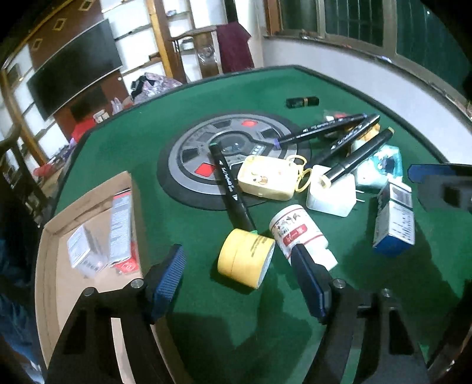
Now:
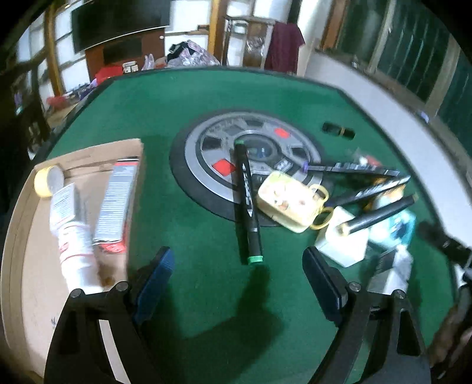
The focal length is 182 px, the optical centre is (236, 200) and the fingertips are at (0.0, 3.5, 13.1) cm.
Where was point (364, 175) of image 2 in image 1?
[335, 130]
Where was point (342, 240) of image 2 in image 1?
[328, 192]
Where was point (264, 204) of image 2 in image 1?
[246, 186]
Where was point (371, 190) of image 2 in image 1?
[344, 139]
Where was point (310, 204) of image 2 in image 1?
[287, 171]
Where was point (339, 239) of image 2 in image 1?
[325, 192]
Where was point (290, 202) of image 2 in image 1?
[268, 176]
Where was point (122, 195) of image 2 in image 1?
[124, 221]
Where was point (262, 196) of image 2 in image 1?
[242, 179]
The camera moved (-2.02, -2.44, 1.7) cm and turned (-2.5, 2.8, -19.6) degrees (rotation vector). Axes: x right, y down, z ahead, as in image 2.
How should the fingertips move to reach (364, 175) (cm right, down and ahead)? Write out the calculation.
Same point in image 1: (335, 130)
Lens distortion: too large to triangulate
Depth by eye: about 20.7 cm
Right of the camera: about 18.0 cm
Down from the camera: about -3.5 cm
Offset = (right, down, depth) - fingertips = (18.0, -3.5, 20.7) - (0.0, 3.5, 13.1) = (18.0, -7.0, 7.6) cm
Would closing now pinch that exact spot? no
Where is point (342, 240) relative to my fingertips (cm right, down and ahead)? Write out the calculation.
Same point in image 1: (328, 192)
Lens distortion: too large to triangulate
Depth by eye: about 15.1 cm
Right of the camera: about 10.2 cm
Down from the camera: about 3.8 cm
Offset = (right, down, depth) - fingertips = (10.2, 3.8, 15.1) - (0.0, 3.5, 13.1) = (10.2, 0.3, 2.0) cm
Would closing now pinch that exact spot? no
